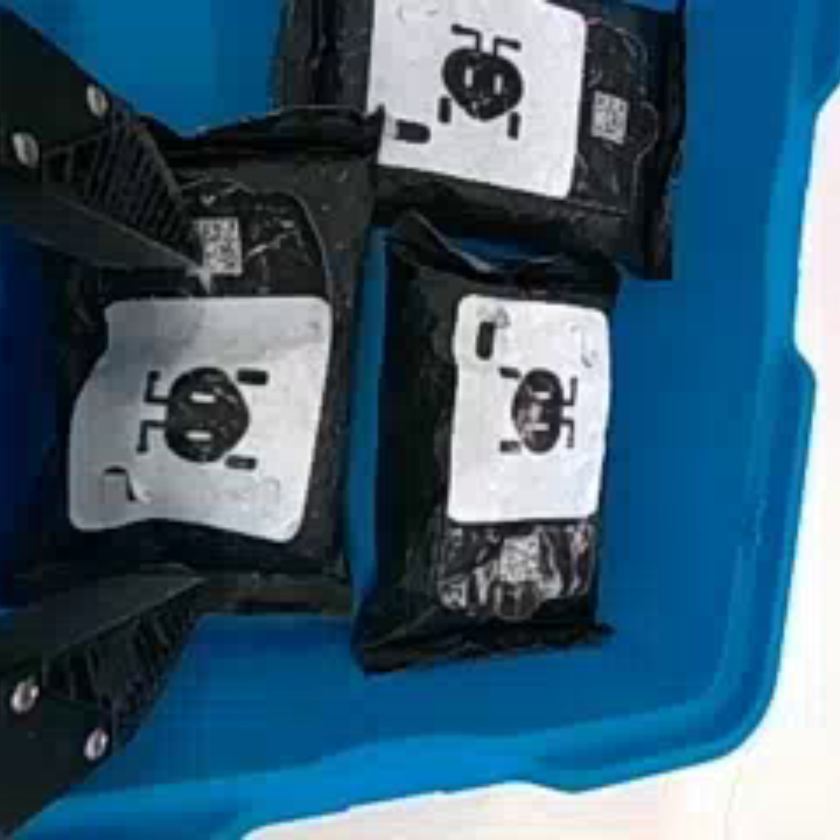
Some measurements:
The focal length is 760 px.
the black package at pixel [495, 376] size along longest axis (centimetres) ... 11.4
gripper opening for the black package at pixel [495, 376] (centimetres) ... 6.7
Euclidean the black package at pixel [495, 376]–the blue bin at pixel [281, 740] (centimetres) ... 10.7
